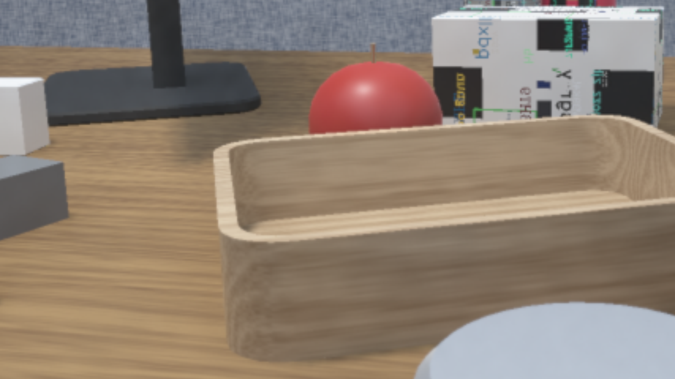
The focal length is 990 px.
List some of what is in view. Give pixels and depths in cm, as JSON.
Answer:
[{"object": "box", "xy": [549, 62], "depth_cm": 62.3}]

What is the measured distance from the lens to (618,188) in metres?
0.488

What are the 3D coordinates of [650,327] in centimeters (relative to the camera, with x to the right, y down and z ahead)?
(8.2, 3.7, 25.6)

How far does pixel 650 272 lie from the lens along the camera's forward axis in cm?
34.5

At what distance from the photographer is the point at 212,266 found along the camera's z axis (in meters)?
0.431

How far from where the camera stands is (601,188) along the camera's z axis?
0.495m

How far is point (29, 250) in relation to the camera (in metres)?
0.467

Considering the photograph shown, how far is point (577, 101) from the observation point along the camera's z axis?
24.52 inches

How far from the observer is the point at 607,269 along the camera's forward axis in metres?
0.343

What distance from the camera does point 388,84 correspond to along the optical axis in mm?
507
